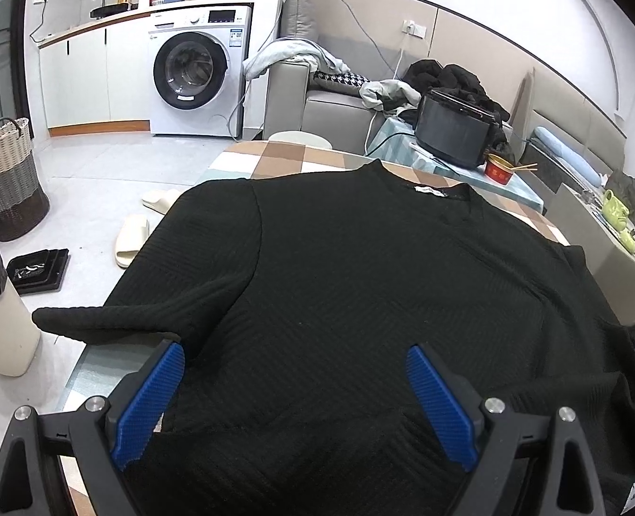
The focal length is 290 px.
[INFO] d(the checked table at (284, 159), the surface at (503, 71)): 326.3 cm.
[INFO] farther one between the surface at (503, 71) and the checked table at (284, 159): The surface at (503, 71).
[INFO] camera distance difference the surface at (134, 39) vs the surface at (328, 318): 117.0 cm.
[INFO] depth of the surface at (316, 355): 19.0 cm.
